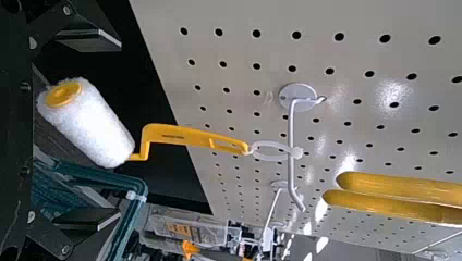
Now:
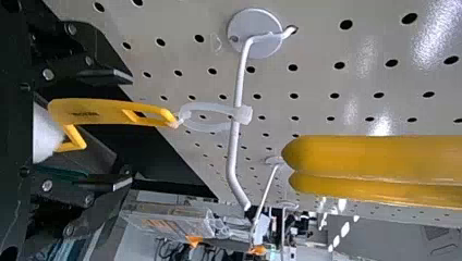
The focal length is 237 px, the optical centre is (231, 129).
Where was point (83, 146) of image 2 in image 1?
[145, 158]
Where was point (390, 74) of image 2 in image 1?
[378, 133]
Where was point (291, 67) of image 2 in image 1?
[314, 120]
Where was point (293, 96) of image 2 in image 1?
[310, 138]
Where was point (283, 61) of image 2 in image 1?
[311, 115]
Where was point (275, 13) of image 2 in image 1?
[315, 88]
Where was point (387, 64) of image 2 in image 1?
[377, 127]
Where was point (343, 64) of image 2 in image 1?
[350, 123]
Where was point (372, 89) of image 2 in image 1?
[365, 141]
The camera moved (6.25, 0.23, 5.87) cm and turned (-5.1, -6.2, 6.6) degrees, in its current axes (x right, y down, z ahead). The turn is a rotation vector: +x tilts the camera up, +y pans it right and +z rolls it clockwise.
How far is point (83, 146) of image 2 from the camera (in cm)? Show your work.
In image 1: (145, 158)
Lens distortion: small
With the camera's turn undone = (145, 158) rotated by (5.1, 6.2, -6.6) degrees = (176, 144)
Shift in x = 176 - 83 = 93 px
Pixels from centre = 176 - 231 = -55 px
Depth = (focal length · move right - pixels from centre · move ahead) / shift = (237 · 6.25 - (-55) · 5.87) / 93 = (1481.25 - (-322.85)) / 93 = 1804.1 / 93 = 19.4 cm
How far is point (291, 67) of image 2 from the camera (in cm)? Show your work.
In image 1: (314, 120)
Lens distortion: small
With the camera's turn undone = (314, 120) rotated by (5.1, 6.2, -6.6) degrees = (342, 86)
Shift in x = 342 - 291 = 51 px
Pixels from centre = 342 - 231 = 111 px
Depth = (focal length · move right - pixels from centre · move ahead) / shift = (237 · 6.25 - 111 · 5.87) / 51 = (1481.25 - 651.57) / 51 = 829.68 / 51 = 16.3 cm
